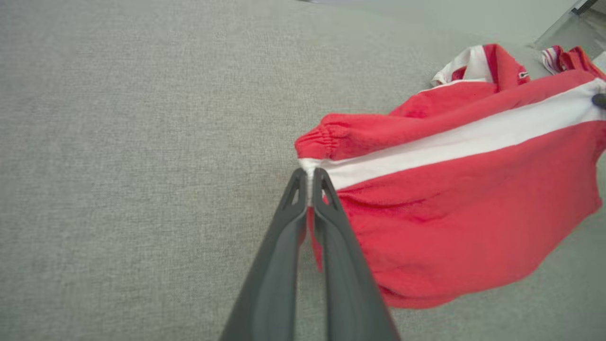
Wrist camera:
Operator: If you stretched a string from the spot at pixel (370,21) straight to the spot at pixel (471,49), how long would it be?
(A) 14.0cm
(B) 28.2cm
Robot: (A) 14.0cm
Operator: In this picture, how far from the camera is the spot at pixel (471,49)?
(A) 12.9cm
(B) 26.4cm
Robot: (B) 26.4cm
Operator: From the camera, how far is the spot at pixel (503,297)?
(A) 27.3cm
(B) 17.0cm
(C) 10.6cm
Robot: (B) 17.0cm
